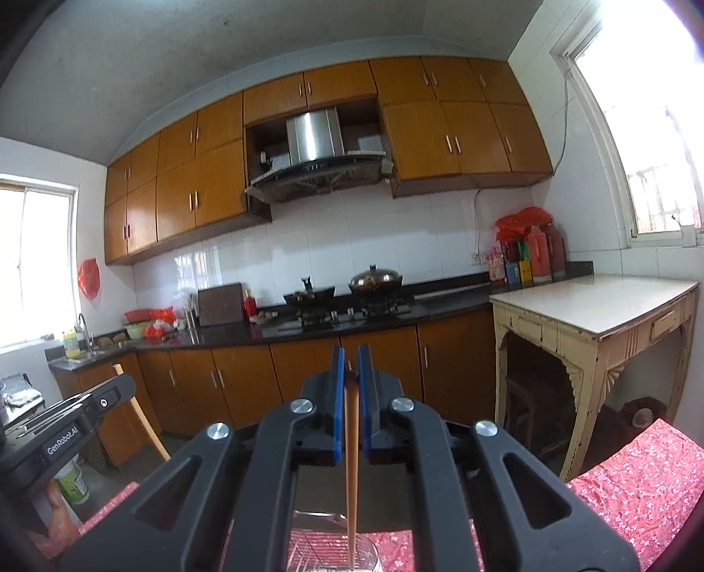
Looking at this photo, what's the depth of point (222, 188)? In meters, please.
=> Somewhere near 1.50 metres.
Of the two, point (225, 397) and point (199, 259), which is closest to the camera?
=> Closer: point (225, 397)
distance camera point (152, 385)
In meters, please.
=> Estimated at 1.45 metres.
How far back from the lens is point (446, 131)? In meters, please.
=> 1.36 metres from the camera.
How far from point (446, 131) is point (225, 397)? In meters, please.
=> I get 2.06 metres.
